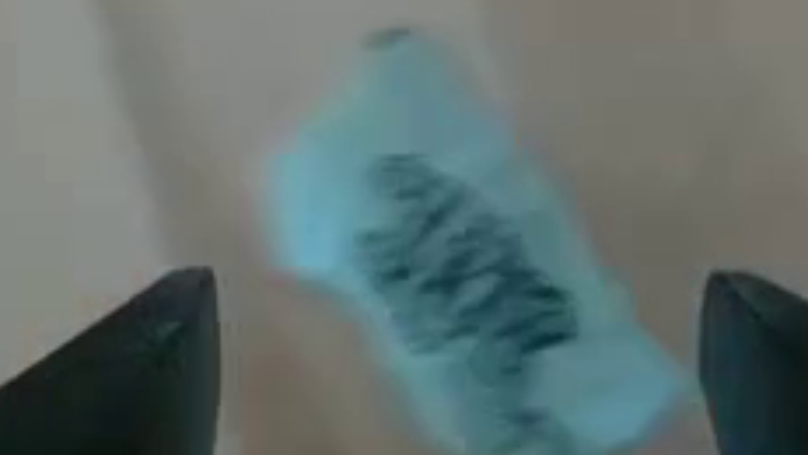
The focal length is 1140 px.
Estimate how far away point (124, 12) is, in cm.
14.2
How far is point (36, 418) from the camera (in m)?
0.074
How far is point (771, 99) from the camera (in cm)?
14.2
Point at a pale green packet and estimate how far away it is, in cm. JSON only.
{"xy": [417, 218], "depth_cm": 13.2}
